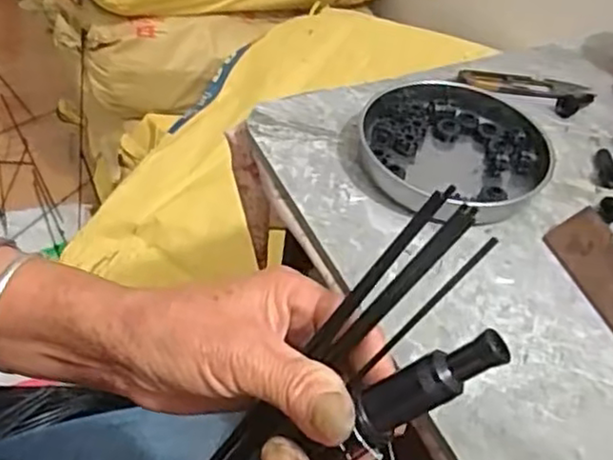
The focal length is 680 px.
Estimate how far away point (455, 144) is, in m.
0.498
